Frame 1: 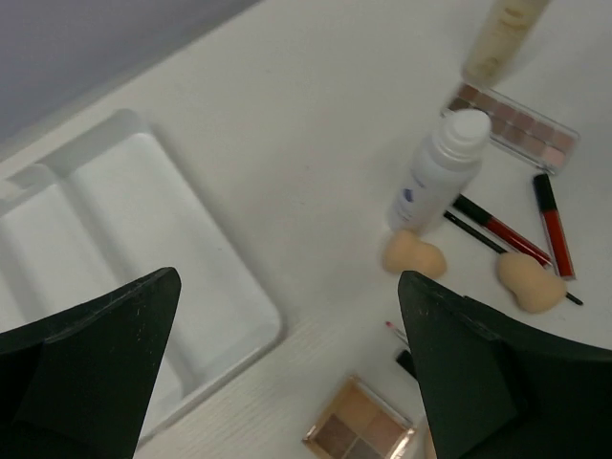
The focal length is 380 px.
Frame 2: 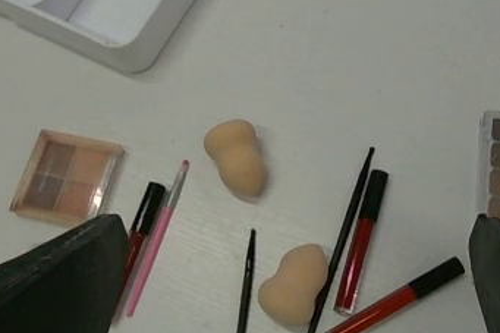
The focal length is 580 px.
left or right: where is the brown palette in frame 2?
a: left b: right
a
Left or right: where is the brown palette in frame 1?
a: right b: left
a
